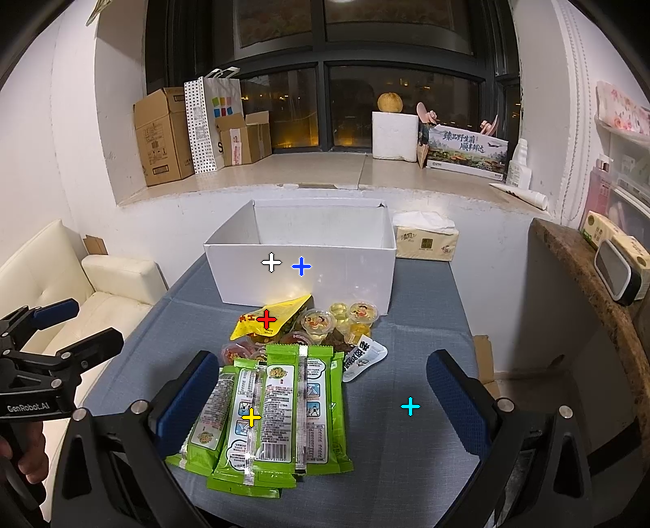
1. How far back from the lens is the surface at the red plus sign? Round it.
29 centimetres
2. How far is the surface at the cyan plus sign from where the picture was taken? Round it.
26 centimetres
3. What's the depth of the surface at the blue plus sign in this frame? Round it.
35 centimetres
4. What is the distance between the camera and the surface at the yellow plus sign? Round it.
22 centimetres
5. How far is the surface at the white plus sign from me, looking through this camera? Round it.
35 centimetres
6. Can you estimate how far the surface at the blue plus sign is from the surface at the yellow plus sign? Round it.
21 centimetres
